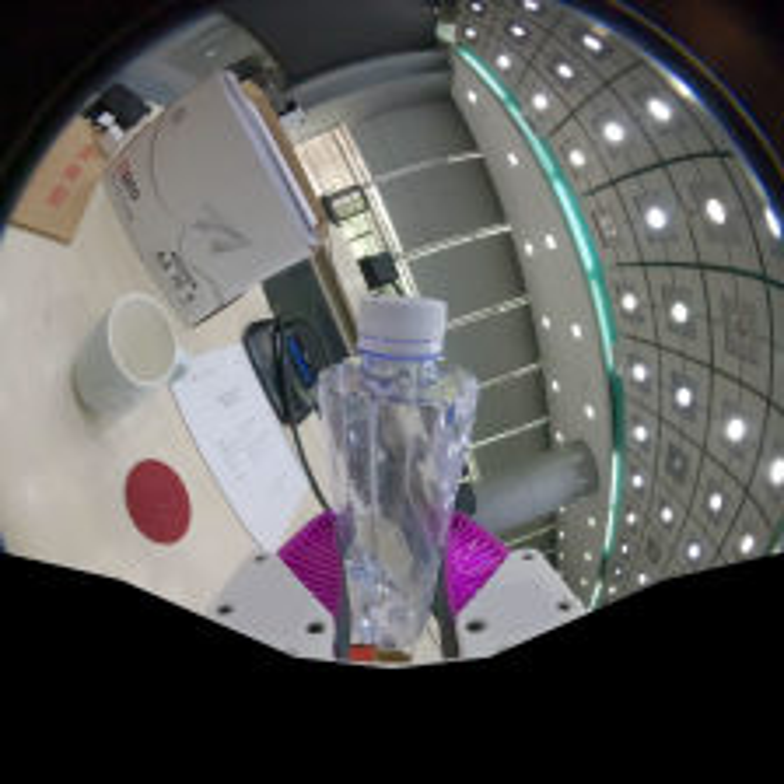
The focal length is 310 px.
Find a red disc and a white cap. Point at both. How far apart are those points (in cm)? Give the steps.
Red disc: at (155, 498), depth ≈ 22.7 cm
White cap: at (386, 323), depth ≈ 8.9 cm
Difference across the image ≈ 27.8 cm
Depth difference = 22.7 − 8.9 = 13.8 cm
Straight-line distance = √(difference across the image² + depth difference²) = √(27.8² + 13.8²) = 31.0 cm
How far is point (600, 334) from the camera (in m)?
2.991
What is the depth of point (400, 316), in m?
0.087
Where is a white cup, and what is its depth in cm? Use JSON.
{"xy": [138, 351], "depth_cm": 21.2}
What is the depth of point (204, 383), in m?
0.369
